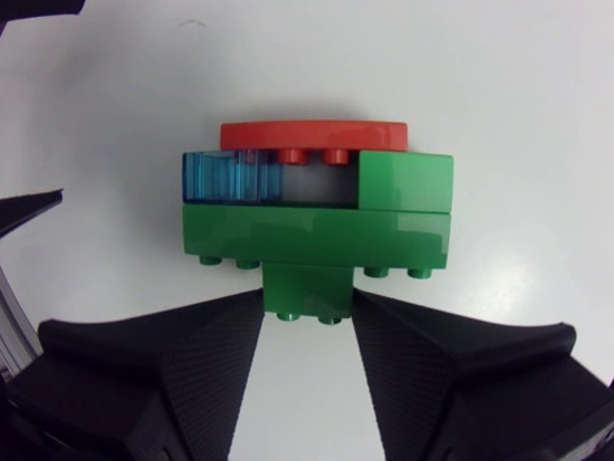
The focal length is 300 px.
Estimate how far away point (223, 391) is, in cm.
6.2
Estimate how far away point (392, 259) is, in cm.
8.8
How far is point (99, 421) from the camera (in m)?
0.025
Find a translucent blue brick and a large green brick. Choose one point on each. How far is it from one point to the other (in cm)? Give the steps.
Translucent blue brick: at (226, 175), depth ~ 9.4 cm
Large green brick: at (281, 234), depth ~ 9.1 cm
Gap in the image plane ~ 2.6 cm
Depth gap = 9.4 - 9.1 = 0.3 cm
Distance = sqrt(gap in the image plane**2 + depth gap**2) = sqrt(2.6**2 + 0.3**2) = 2.6 cm
